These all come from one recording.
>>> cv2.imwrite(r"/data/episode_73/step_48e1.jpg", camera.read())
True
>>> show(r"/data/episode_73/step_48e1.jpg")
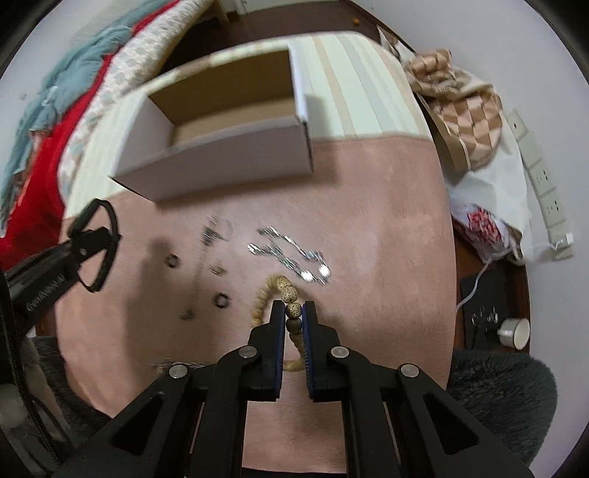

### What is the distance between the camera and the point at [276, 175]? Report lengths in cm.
19.5

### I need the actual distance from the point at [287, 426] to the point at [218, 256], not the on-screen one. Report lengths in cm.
16.5

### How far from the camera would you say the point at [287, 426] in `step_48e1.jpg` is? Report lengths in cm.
15.2

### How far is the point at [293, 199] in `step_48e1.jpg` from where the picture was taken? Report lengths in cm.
19.4

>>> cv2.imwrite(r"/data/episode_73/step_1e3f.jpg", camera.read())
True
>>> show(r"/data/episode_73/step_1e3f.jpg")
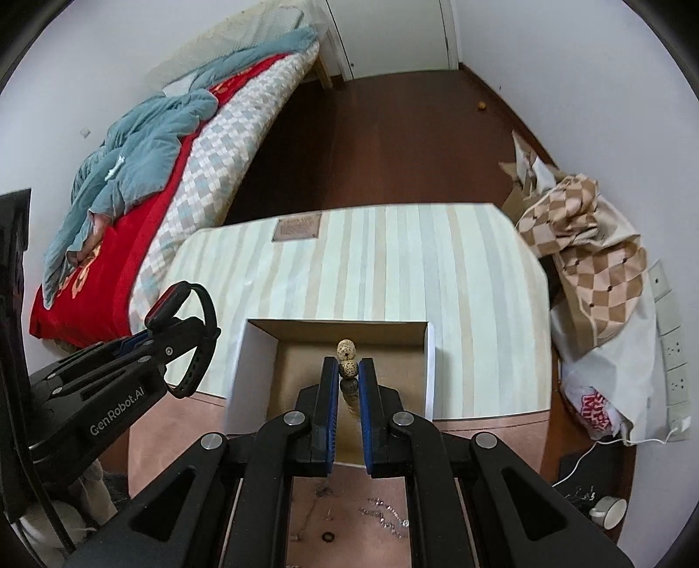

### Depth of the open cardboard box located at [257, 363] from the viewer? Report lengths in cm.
27.2

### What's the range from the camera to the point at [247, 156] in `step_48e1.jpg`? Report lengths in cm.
16.4

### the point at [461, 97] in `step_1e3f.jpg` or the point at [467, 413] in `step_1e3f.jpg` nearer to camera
point at [467, 413] in `step_1e3f.jpg`

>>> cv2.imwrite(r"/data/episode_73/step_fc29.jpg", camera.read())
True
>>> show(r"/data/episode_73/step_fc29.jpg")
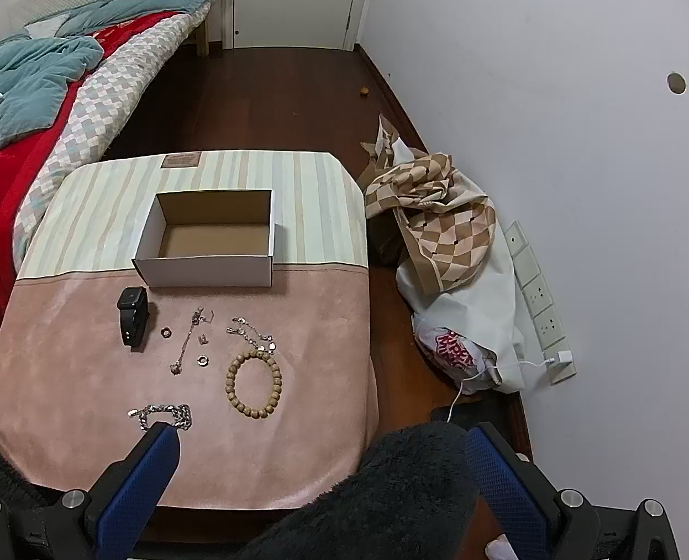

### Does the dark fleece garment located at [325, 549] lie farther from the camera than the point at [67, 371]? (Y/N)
N

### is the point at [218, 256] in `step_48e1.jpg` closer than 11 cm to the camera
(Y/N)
N

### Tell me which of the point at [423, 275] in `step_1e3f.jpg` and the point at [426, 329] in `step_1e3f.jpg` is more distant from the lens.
point at [423, 275] in `step_1e3f.jpg`

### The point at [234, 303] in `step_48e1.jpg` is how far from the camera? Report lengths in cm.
18.2

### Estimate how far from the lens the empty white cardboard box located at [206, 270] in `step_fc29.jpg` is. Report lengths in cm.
41.0

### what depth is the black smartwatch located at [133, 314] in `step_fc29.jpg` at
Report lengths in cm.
35.9

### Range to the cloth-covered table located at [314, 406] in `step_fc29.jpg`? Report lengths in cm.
38.5

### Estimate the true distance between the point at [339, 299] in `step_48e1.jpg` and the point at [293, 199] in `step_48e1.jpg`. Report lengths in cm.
9.2

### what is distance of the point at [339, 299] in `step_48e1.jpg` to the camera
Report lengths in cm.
17.1

